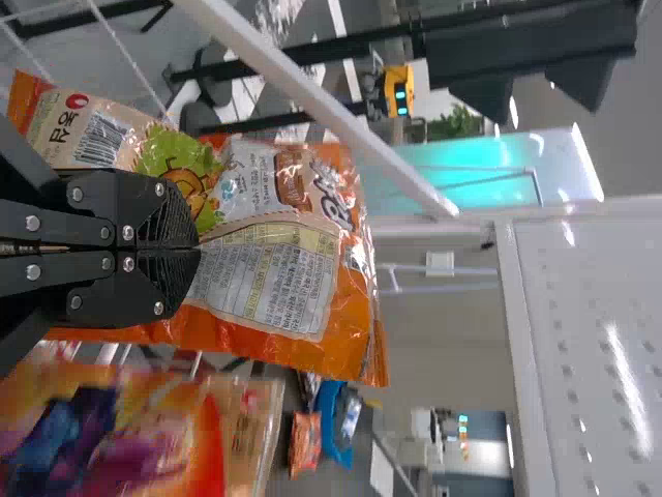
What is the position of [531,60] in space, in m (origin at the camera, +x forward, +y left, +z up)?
(1.485, -0.718, 0.683)

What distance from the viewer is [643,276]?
0.940 ft

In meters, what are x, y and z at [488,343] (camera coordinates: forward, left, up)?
(1.523, -0.573, -0.365)

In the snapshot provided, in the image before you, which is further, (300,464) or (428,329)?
(428,329)

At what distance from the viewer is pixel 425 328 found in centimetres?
161.6

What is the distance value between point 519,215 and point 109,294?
0.316m

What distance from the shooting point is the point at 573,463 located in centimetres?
23.2

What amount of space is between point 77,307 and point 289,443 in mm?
1168

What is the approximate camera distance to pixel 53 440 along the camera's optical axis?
0.746ft

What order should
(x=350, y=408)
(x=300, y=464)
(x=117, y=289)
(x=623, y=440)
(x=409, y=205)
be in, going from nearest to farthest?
(x=117, y=289)
(x=623, y=440)
(x=300, y=464)
(x=350, y=408)
(x=409, y=205)

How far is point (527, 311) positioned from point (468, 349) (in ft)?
4.547

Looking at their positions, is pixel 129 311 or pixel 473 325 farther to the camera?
pixel 473 325

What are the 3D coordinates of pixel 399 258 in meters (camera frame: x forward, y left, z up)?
(1.838, -0.288, -0.055)

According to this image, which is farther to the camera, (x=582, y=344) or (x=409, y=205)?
(x=409, y=205)

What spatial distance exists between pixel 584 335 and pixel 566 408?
5.2cm

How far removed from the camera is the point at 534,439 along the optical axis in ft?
0.801

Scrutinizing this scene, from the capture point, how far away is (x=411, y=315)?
1658 mm

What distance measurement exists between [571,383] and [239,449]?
0.215 m

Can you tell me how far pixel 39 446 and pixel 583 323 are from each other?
1.126ft

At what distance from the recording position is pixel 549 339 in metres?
0.277

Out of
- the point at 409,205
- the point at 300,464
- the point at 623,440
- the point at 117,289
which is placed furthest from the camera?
the point at 409,205

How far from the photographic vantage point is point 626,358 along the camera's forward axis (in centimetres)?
25.7

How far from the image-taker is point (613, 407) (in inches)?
9.57
